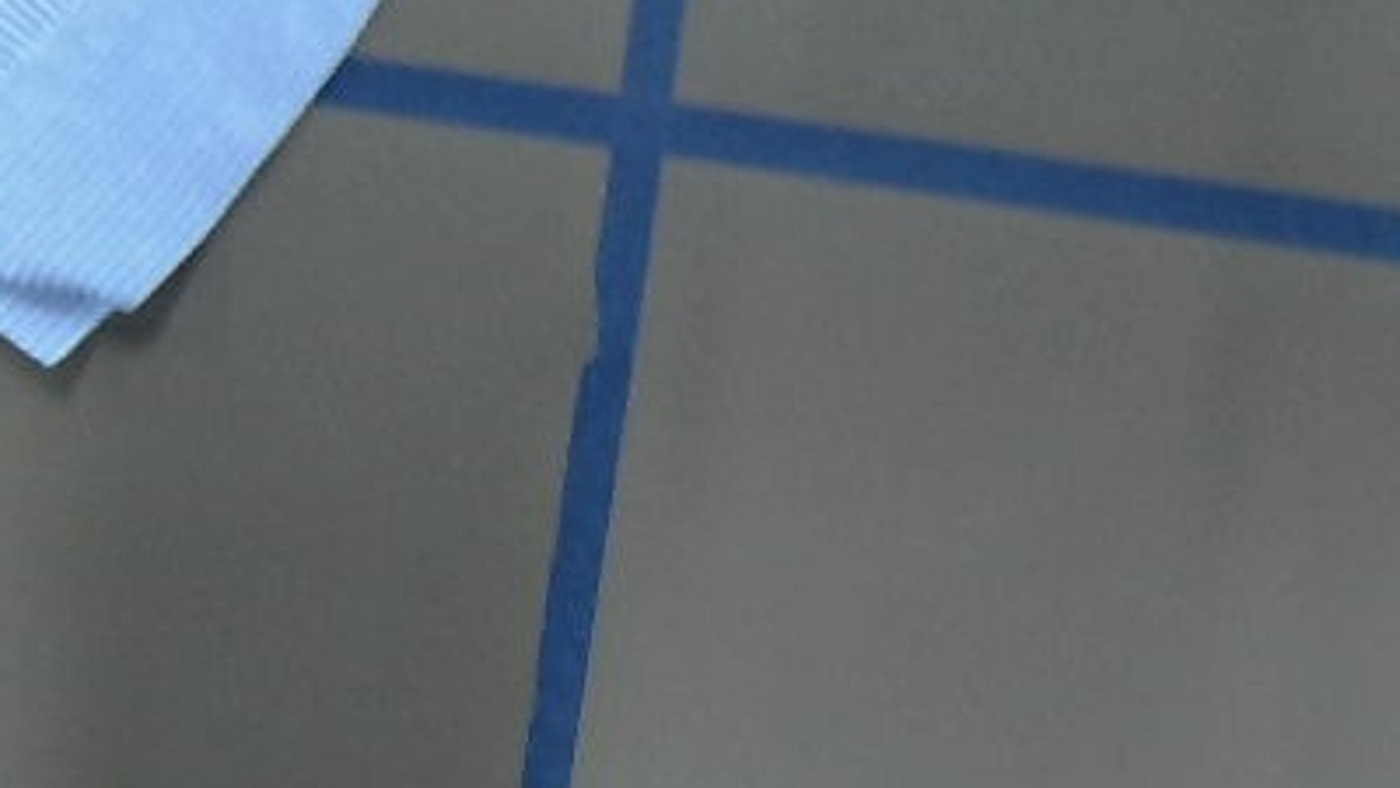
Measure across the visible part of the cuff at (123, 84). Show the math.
True size ~ 4.5 cm
Opposite edges: (56, 28), (244, 186)
Size in the image = sqrt((244 - 56)**2 + (186 - 28)**2) = 246 px
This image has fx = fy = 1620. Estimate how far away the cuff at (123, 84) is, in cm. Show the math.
Distance = focal length * true size / size in the image = 1620 * 4.5 / 246 = 29.6 cm
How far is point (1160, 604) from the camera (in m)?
0.309
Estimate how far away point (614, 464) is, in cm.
30.9
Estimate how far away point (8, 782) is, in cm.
31.5
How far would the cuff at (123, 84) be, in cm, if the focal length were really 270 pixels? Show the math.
Distance = focal length * true size / size in the image = 270 * 4.5 / 246 = 4.9 cm
